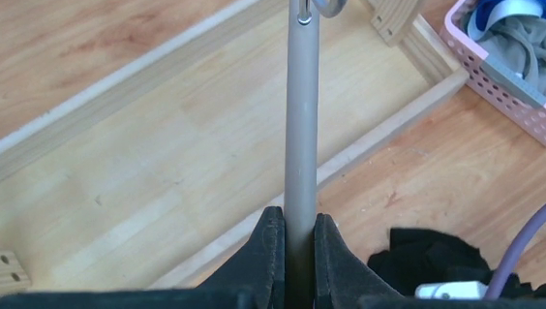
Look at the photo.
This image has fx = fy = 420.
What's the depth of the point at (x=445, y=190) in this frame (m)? 0.486 m
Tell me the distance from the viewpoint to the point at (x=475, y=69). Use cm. 47.7 cm
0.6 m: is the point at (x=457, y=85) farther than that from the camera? No
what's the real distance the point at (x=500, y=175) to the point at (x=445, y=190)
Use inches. 2.9 in
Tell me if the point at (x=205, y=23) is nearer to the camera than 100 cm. Yes
